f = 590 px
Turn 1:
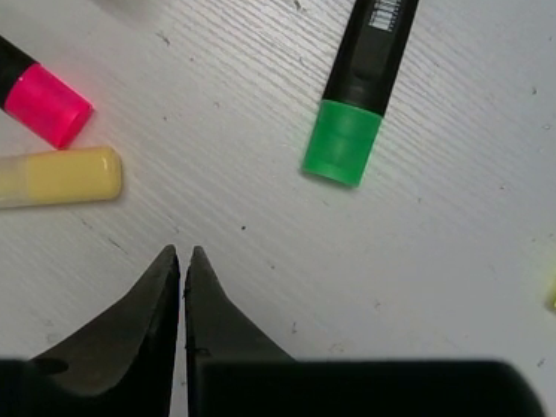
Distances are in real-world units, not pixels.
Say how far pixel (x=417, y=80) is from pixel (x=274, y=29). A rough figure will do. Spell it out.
seven centimetres
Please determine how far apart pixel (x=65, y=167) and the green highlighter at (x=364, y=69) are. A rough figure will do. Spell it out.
fourteen centimetres
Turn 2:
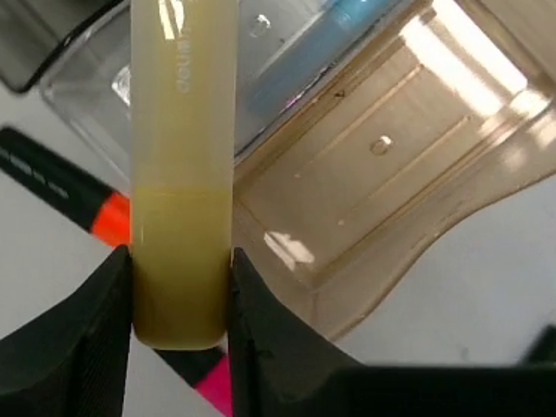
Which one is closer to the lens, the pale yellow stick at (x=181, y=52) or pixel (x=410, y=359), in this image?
the pale yellow stick at (x=181, y=52)
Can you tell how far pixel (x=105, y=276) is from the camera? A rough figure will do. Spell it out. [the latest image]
twelve centimetres
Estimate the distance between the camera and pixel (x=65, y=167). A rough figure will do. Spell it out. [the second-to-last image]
twenty-five centimetres
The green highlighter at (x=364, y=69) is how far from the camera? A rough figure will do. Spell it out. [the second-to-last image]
twenty-five centimetres
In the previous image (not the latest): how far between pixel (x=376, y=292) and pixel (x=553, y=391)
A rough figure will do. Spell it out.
nine centimetres
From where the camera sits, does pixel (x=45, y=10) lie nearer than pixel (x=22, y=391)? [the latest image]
no
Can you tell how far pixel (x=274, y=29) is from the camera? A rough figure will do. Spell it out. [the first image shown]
twenty-six centimetres
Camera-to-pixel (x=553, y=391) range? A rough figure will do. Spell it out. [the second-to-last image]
twenty-seven centimetres
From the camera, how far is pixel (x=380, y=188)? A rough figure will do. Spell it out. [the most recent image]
twenty-nine centimetres
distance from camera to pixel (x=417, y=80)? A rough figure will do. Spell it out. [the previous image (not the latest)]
twenty-six centimetres
